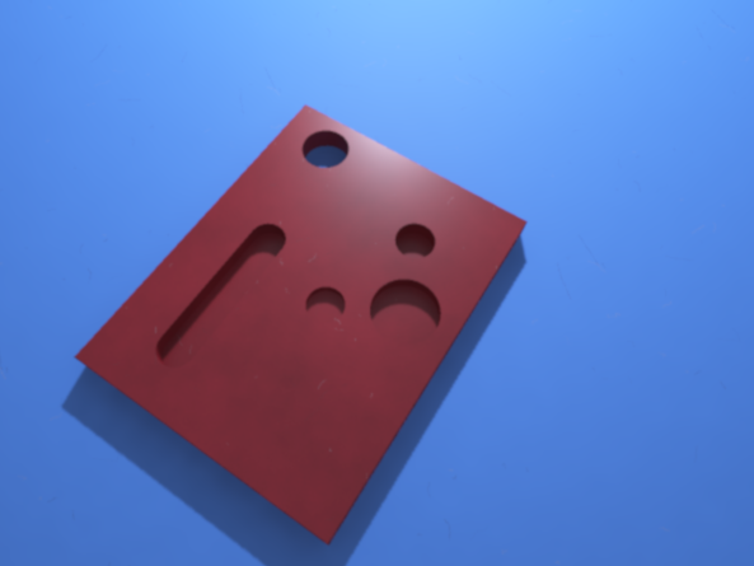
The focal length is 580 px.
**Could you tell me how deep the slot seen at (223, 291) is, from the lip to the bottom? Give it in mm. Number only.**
11

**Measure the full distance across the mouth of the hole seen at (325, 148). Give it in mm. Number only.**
31

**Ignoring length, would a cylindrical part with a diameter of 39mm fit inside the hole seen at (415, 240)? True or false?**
False.

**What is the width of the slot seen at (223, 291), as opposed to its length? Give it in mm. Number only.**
23

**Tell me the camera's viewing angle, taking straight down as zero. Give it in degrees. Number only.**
25

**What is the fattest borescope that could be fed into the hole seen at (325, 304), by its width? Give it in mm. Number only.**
23

